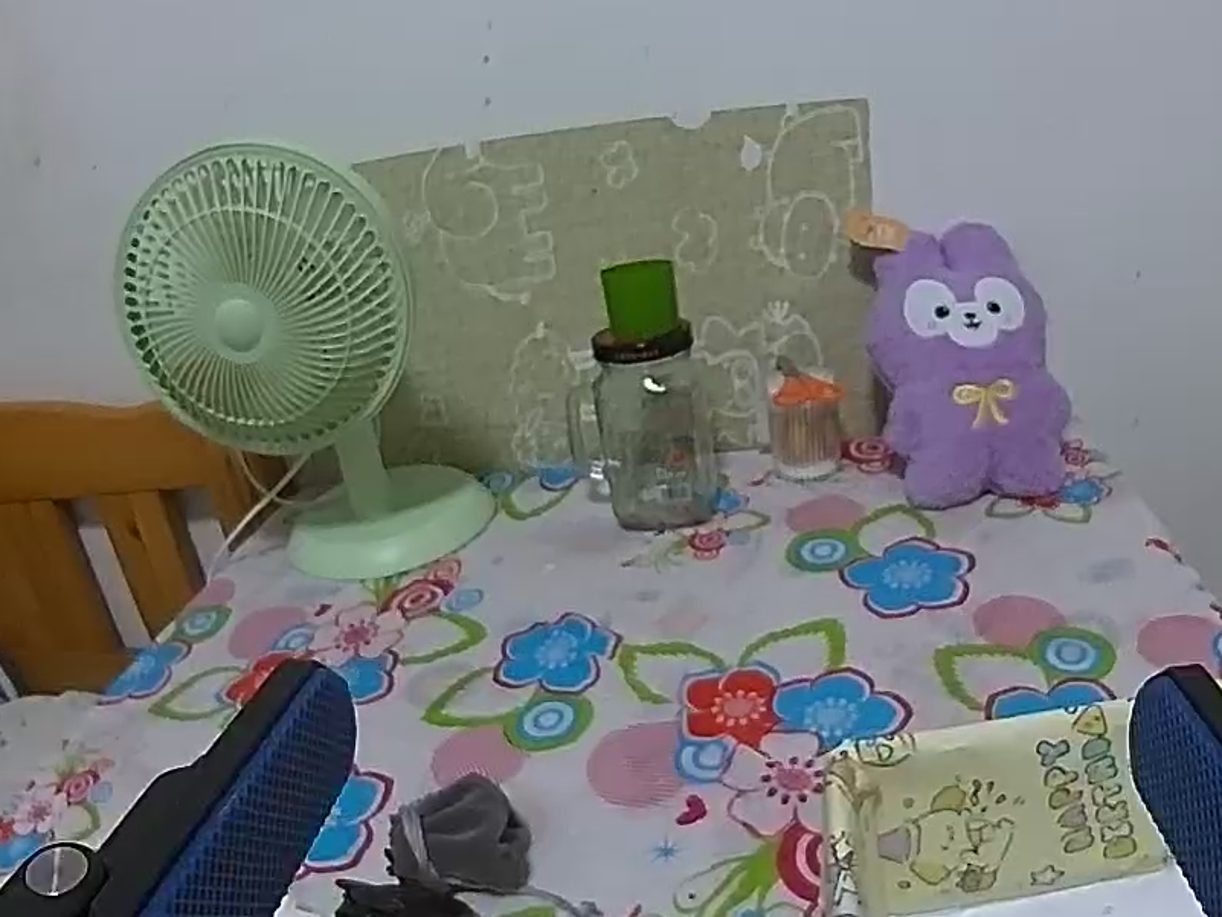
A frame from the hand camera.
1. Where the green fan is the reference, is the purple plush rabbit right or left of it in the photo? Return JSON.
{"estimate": "right"}
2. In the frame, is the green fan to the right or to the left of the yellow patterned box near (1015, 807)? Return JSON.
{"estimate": "left"}
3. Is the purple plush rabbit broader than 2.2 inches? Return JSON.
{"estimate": true}
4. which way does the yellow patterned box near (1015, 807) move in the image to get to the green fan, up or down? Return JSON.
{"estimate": "up"}
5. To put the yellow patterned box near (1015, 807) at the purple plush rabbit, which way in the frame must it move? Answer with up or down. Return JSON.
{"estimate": "up"}
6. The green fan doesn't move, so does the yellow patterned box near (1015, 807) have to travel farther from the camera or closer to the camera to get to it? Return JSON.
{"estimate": "farther"}
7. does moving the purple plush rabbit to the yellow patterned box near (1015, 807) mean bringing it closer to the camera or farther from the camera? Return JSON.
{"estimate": "closer"}
